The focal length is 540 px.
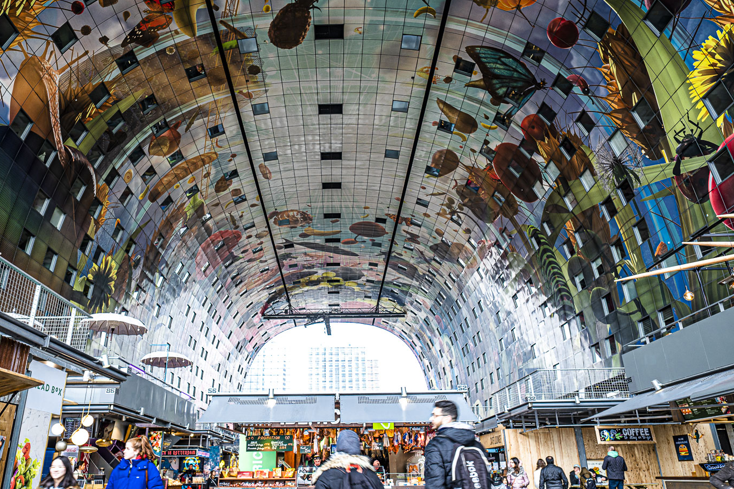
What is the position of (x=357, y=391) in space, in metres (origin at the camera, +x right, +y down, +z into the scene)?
(-0.32, 4.37, 15.97)

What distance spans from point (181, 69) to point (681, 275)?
15.3 meters

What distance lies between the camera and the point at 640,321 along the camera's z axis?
1833cm

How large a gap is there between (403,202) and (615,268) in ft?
33.6

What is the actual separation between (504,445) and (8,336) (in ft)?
59.3

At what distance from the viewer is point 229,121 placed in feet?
61.9

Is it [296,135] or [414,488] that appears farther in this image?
[296,135]

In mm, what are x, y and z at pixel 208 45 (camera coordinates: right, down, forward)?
(-4551, -5665, 15503)

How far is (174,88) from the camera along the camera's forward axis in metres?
16.3

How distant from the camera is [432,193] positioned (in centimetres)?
2433

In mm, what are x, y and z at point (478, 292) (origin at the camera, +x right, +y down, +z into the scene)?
(5965, 2616, 29914)

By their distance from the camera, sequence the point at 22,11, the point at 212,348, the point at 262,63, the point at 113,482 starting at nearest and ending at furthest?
1. the point at 113,482
2. the point at 22,11
3. the point at 262,63
4. the point at 212,348

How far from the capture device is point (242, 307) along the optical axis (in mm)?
37325

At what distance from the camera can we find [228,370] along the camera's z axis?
41160mm

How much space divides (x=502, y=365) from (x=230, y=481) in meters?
21.0

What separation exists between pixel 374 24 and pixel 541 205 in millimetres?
8903

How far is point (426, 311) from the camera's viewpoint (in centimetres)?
3935

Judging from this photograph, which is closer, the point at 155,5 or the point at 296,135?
the point at 155,5

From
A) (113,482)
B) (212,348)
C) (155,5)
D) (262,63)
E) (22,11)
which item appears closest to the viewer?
(113,482)

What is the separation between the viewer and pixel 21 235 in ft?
46.7

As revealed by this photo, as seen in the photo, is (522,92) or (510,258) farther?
(510,258)

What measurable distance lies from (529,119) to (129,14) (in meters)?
11.9

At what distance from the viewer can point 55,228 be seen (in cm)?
1565
